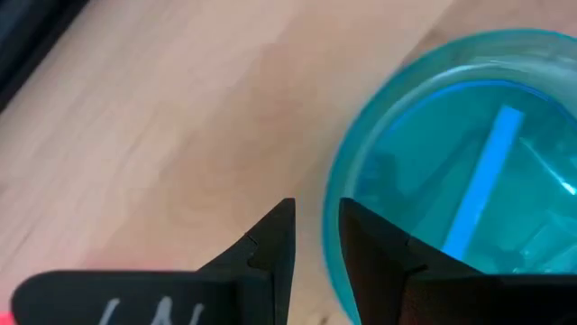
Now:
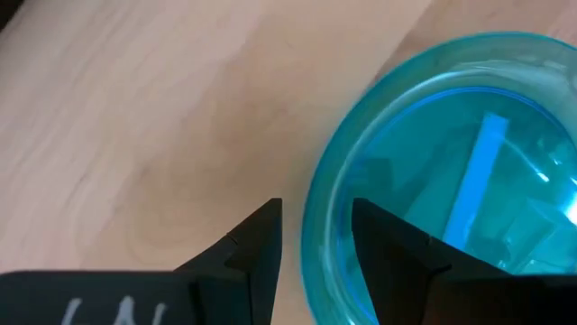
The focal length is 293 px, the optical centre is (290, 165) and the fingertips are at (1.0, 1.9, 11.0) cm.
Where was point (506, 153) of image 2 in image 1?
[517, 149]
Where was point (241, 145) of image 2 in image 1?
[266, 132]
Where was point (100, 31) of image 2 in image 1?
[150, 25]
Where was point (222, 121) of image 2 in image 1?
[250, 109]
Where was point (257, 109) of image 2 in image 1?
[282, 100]
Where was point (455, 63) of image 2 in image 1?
[472, 57]
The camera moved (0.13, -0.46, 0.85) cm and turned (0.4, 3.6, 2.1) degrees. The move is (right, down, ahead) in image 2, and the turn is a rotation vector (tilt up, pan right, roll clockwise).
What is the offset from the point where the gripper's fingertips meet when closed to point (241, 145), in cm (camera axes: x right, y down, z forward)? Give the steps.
In image 1: (266, 132)
Lens distortion: small
Corrected for the turn = (266, 132) rotated by (-0.4, -3.6, -2.1) degrees = (246, 135)
Shift in y = 135 - 145 = -10 px
Pixels from centre = 135 - 165 = -30 px
Depth = (focal length × move down - pixels from centre × move ahead) / shift = (293 × (-0.46) - (-30) × 0.85) / (-10) = (-134.78 - (-25.5)) / (-10) = -109.28 / (-10) = 10.9 cm
Right of the camera = (x - centre x) × depth / focal length = (241 - 290) × 10.9 / 293 = -1.8 cm
Down from the camera = (y - centre y) × depth / focal length = (145 - 165) × 10.9 / 293 = -0.7 cm
Offset = (right, down, depth) - fingertips = (-1.8, -0.7, 10.9) - (1.0, 1.9, 11.0) = (-2.8, -2.6, -0.1) cm
Between the fingers? no
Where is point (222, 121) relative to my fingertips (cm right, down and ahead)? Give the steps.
In image 1: (250, 109)
Lens distortion: small
Corrected for the turn = (250, 109) rotated by (-0.4, -3.6, -2.1) degrees = (229, 112)
Shift in y = 112 - 121 = -9 px, too small to triangulate
Depth by eye ≈ 10.4 cm
Right of the camera = (x - centre x) × depth / focal length = (222 - 290) × 10.4 / 293 = -2.4 cm
Down from the camera = (y - centre y) × depth / focal length = (121 - 165) × 10.4 / 293 = -1.6 cm
Offset = (right, down, depth) - fingertips = (-2.4, -1.6, 10.4) - (1.0, 1.9, 11.0) = (-3.4, -3.5, -0.6) cm
Between the fingers? no
